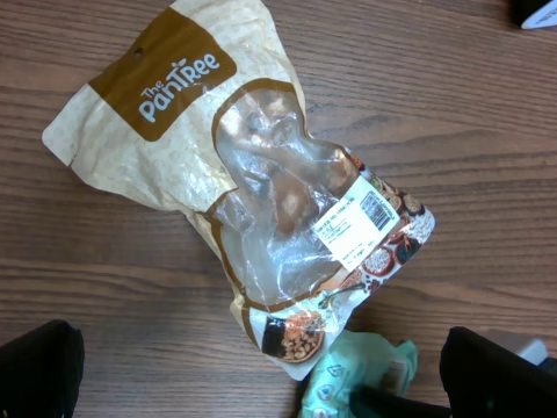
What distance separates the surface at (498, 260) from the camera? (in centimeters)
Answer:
30.5 centimeters
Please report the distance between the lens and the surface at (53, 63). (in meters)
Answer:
0.223 meters
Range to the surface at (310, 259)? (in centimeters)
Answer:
23.3 centimeters
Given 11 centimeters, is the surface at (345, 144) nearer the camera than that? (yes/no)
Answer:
No
